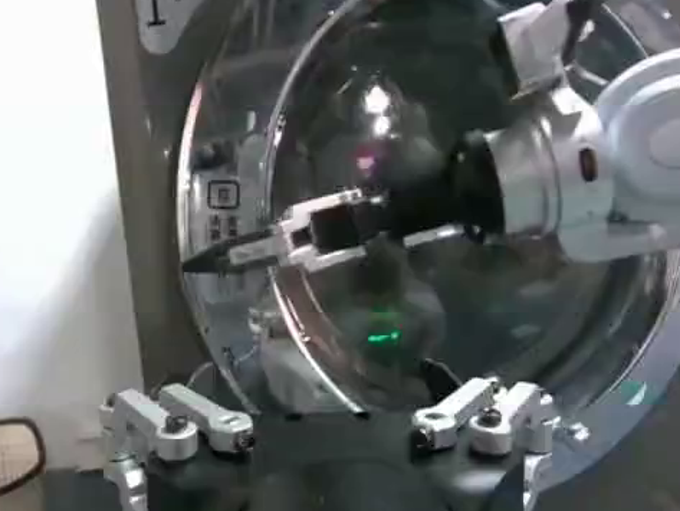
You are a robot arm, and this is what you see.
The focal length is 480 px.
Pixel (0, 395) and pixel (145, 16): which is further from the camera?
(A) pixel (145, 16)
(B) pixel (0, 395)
B
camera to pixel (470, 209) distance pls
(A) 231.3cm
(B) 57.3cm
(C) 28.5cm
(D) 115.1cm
C
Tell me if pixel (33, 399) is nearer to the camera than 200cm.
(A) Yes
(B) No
A
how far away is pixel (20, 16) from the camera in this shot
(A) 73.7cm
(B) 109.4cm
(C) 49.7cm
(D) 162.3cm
B
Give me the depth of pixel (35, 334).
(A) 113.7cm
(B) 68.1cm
A
